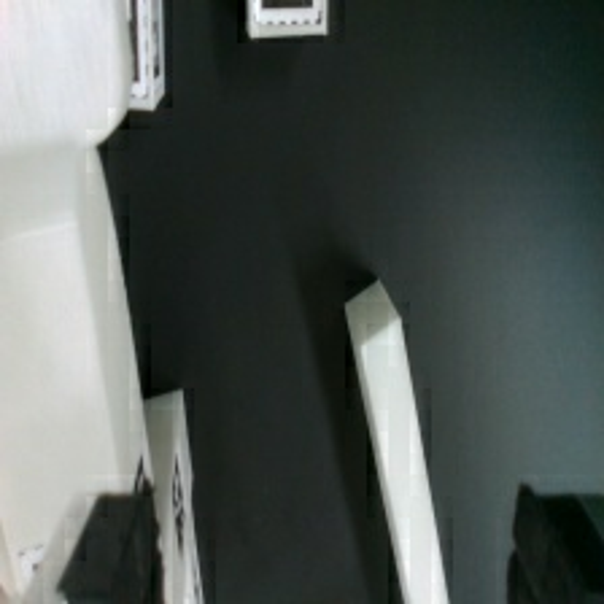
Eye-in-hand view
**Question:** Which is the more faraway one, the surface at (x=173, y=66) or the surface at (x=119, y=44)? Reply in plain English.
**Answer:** Comparing how far the surface at (x=173, y=66) and the surface at (x=119, y=44) are from the camera, the farther is the surface at (x=173, y=66).

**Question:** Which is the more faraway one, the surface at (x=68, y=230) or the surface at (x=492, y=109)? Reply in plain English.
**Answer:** Comparing how far the surface at (x=68, y=230) and the surface at (x=492, y=109) are from the camera, the farther is the surface at (x=492, y=109).

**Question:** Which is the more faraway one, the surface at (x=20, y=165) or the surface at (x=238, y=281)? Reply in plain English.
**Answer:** Comparing how far the surface at (x=20, y=165) and the surface at (x=238, y=281) are from the camera, the farther is the surface at (x=238, y=281).

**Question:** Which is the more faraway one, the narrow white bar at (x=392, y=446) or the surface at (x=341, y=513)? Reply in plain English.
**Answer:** Comparing how far the narrow white bar at (x=392, y=446) and the surface at (x=341, y=513) are from the camera, the farther is the surface at (x=341, y=513).

